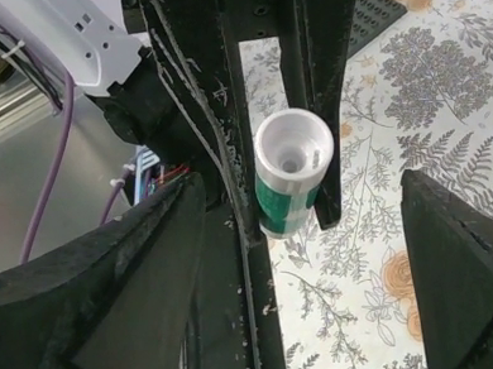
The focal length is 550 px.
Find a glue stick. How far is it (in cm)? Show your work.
Pixel: (293, 138)
Edges: (257, 173), (324, 173)
Size in pixels = 324 - 257 = 67 px
Physical size: about 1.7 cm
Depth = focal length * physical size / size in pixels = 550 * 1.7 / 67 = 14.0 cm
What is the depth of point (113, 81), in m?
0.519
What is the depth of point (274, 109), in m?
0.630
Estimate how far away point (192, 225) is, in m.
0.132
